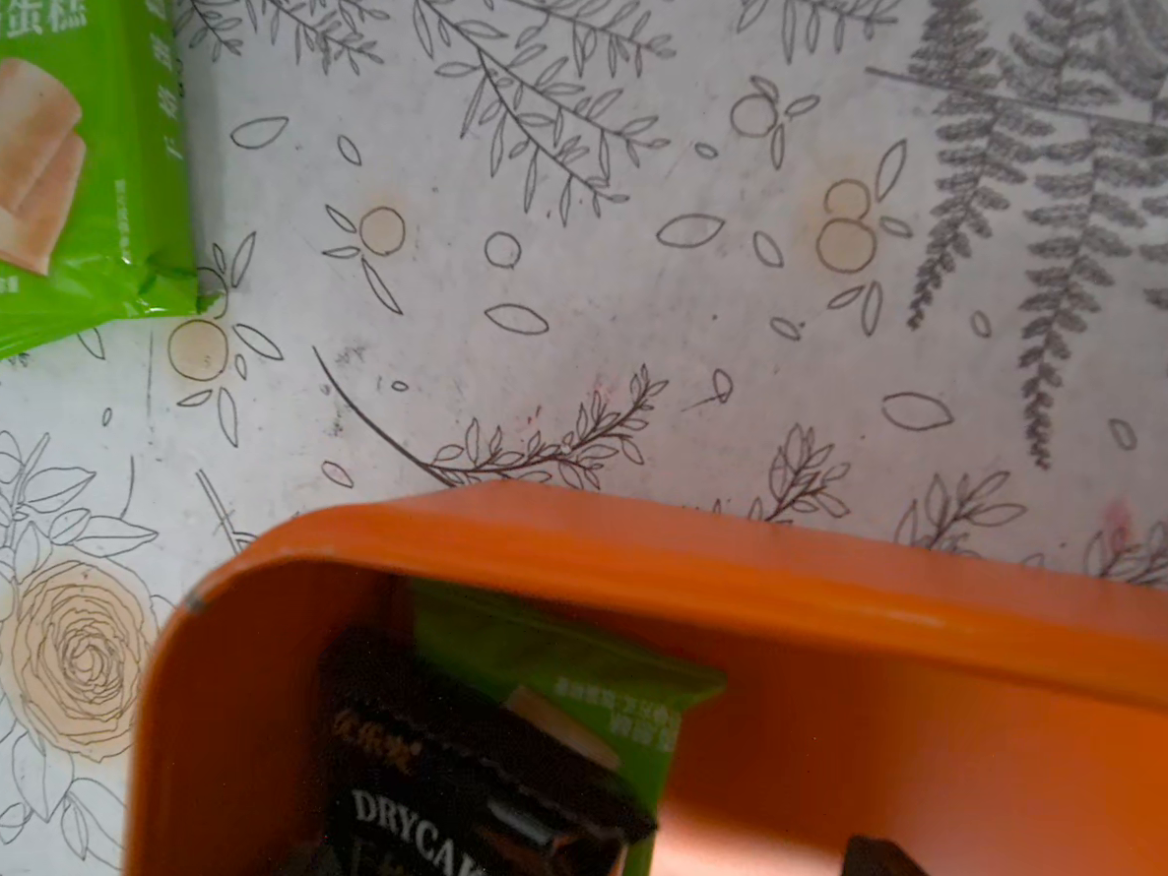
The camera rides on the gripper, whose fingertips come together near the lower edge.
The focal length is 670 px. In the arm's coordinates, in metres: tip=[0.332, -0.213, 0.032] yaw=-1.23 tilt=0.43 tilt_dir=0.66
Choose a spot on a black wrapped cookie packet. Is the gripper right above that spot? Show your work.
Black wrapped cookie packet: pixel (443, 821)
Spot straight below the gripper: (580, 871)
Offset right in the picture ~ -0.016 m
Offset up in the picture ~ 0.011 m
Picture right, in the arm's axes = (cos(yaw), sin(yaw)) = (cos(-1.23), sin(-1.23)) = (0.334, -0.942)
Picture up, in the arm's axes = (-sin(yaw), cos(yaw)) = (0.942, 0.334)
Move = offset right * picture right + offset up * picture up = -0.016 * (0.334, -0.942) + 0.011 * (0.942, 0.334) = (0.005, 0.019) m
Goal = tip + move = (0.332, -0.213) + (0.005, 0.019) = (0.337, -0.194) m
Length of the move = sqrt(0.005**2 + 0.019**2) = 0.01965 m
Lined up (within 0.02 m)? 0.01965 < 0.02, so yes
